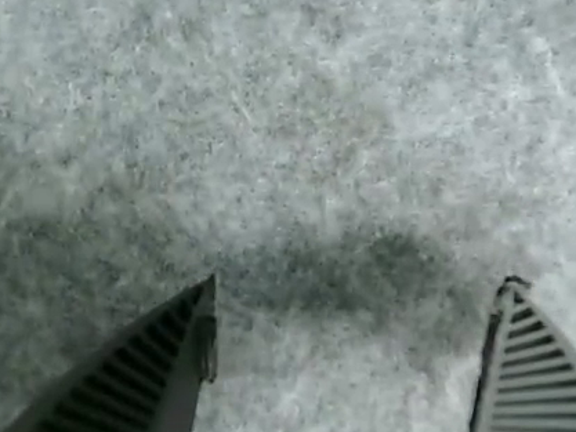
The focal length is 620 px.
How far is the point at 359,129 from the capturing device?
141 mm

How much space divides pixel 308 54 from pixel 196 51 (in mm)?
25

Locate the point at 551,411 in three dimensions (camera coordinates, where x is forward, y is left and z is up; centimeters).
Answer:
(9.0, -3.7, -2.7)

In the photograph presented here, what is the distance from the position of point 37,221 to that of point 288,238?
5.6 cm

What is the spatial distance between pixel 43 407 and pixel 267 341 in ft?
0.185

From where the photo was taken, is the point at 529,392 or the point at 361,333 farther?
the point at 361,333

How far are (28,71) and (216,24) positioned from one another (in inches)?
1.72

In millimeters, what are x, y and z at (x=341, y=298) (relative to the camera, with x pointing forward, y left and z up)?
(139, -12, -18)

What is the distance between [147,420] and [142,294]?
46 millimetres

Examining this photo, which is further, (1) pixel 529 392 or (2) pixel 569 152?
(2) pixel 569 152

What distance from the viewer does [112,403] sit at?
95 mm

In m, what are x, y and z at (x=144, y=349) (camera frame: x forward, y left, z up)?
(0.108, 0.025, -0.023)

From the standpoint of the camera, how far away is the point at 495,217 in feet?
0.465

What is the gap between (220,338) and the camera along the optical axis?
0.137m

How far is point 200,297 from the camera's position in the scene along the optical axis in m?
0.120

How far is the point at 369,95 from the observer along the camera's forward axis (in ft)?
0.463

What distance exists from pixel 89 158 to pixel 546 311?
0.351 ft

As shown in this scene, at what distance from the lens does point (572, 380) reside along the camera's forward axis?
96 mm

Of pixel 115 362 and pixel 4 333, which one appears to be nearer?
pixel 115 362

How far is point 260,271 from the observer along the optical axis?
138 mm

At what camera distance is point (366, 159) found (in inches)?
5.53
